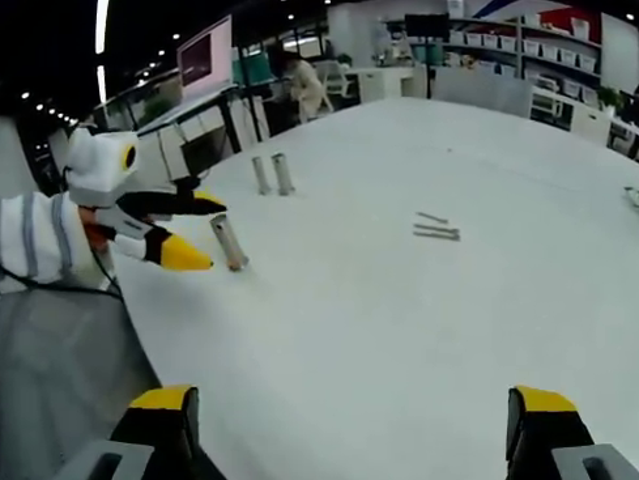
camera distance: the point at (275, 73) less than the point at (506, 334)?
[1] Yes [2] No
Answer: 2
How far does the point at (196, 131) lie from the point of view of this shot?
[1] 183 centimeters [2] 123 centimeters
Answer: 1
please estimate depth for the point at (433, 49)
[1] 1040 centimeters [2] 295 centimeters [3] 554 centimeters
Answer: 2
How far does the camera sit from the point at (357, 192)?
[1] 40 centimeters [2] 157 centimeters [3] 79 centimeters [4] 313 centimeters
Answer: 1
